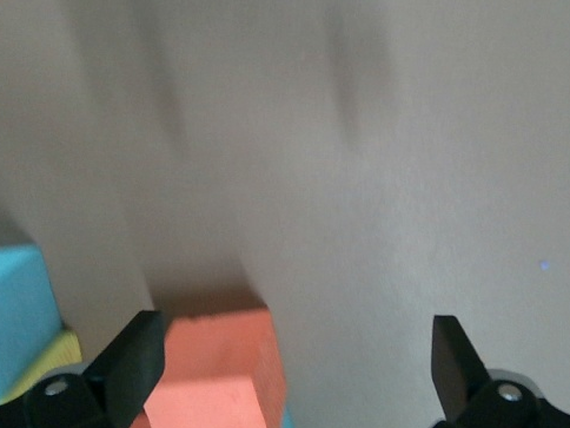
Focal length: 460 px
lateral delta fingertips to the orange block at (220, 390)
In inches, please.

left by 1.8

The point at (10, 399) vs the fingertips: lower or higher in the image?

lower

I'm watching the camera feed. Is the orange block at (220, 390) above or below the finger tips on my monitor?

below

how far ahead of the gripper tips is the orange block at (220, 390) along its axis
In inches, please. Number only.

2.5

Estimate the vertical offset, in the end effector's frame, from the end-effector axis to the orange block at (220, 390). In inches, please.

down by 2.3

